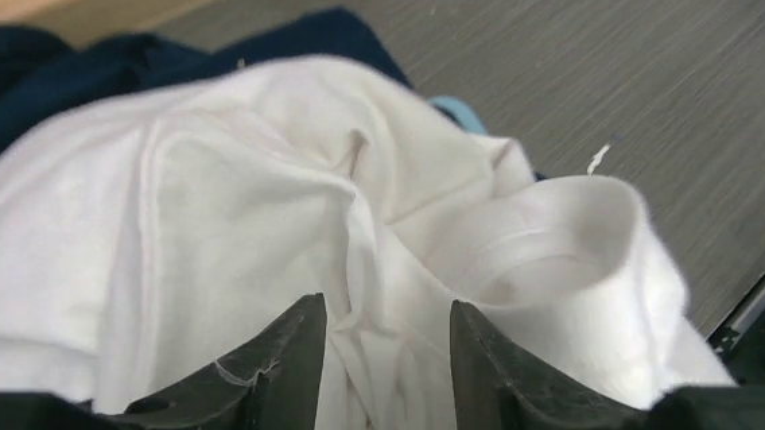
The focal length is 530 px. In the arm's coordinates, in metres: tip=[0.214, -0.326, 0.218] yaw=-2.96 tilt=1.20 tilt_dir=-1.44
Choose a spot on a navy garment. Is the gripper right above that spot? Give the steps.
Navy garment: at (23, 74)
Going straight down, the gripper lands at: (376, 323)
Gap right in the image ≈ -0.204 m
Gap up in the image ≈ 0.163 m
Image right, in the arm's axes = (cos(yaw), sin(yaw)) = (cos(-2.96), sin(-2.96)) = (-0.984, -0.181)
Image up, in the arm's axes = (-sin(yaw), cos(yaw)) = (0.181, -0.984)
Move = gap right × image right + gap up × image up = -0.204 × (-0.984, -0.181) + 0.163 × (0.181, -0.984) = (0.230, -0.123) m
Goal = tip + move = (0.214, -0.326) + (0.230, -0.123) = (0.444, -0.449) m
Length of the move = √(0.230² + (-0.123)²) = 0.261 m
Lined up (within 0.02 m)? 0.261 ≥ 0.02, so no
